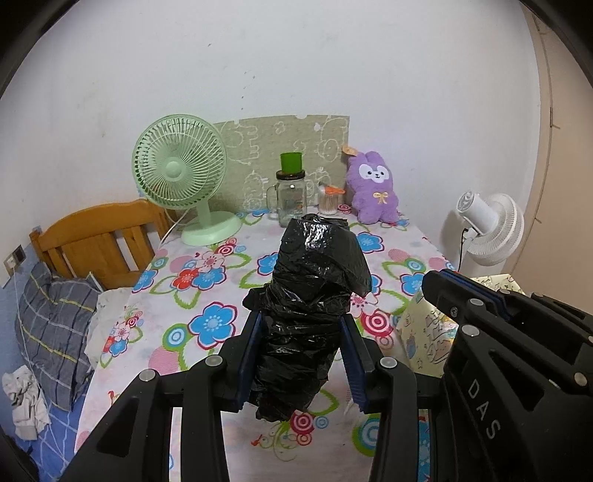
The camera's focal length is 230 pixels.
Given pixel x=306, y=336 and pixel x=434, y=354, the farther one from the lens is pixel x=434, y=354.
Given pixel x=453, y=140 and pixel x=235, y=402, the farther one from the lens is pixel x=453, y=140.
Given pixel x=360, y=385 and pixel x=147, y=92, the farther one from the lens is pixel x=147, y=92.
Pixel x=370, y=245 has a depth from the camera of 500 millimetres.
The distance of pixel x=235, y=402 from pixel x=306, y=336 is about 46 millimetres.
